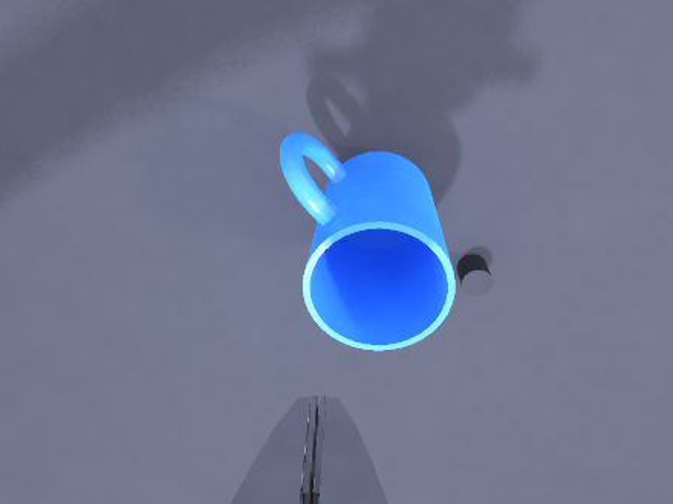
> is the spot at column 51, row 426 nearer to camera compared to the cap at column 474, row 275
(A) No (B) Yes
(A) No
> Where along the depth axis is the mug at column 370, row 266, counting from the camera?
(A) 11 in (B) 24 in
(A) 11 in
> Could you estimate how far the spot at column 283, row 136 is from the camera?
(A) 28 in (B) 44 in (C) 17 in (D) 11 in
(D) 11 in
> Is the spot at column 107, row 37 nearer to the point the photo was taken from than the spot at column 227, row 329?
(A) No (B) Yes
(B) Yes
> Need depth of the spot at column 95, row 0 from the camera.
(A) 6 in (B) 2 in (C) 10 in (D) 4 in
(C) 10 in
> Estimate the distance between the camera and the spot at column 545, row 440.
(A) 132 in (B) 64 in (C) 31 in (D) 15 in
(D) 15 in
